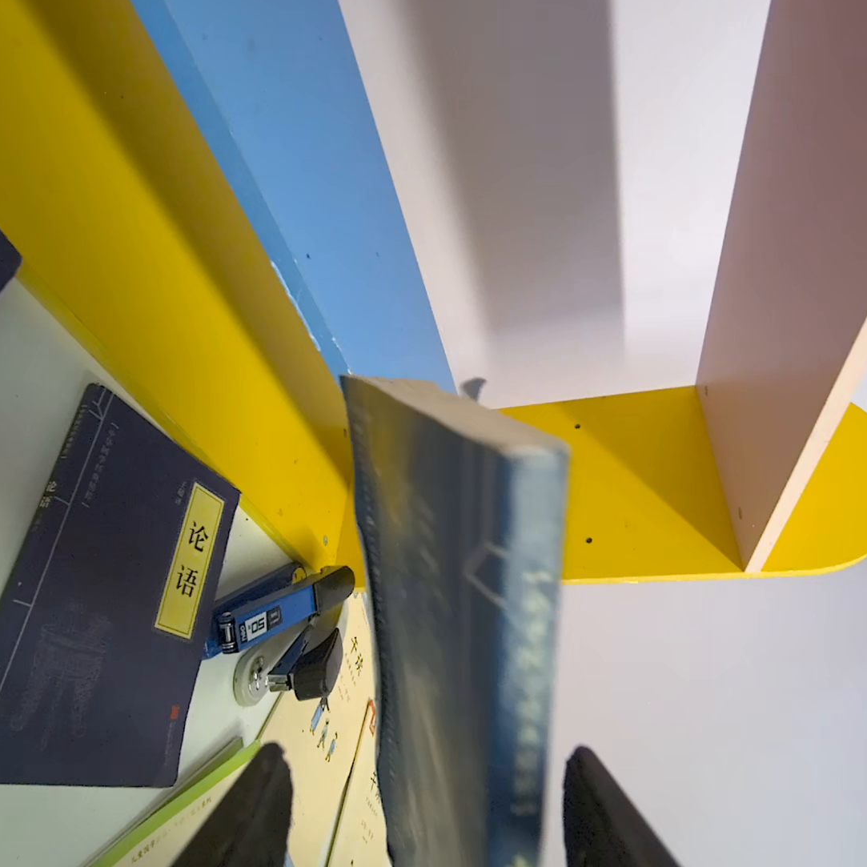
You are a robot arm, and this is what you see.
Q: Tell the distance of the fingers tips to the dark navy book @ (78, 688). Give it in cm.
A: 26.9
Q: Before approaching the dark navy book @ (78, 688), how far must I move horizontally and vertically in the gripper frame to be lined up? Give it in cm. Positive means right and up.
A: -18.3, -14.0
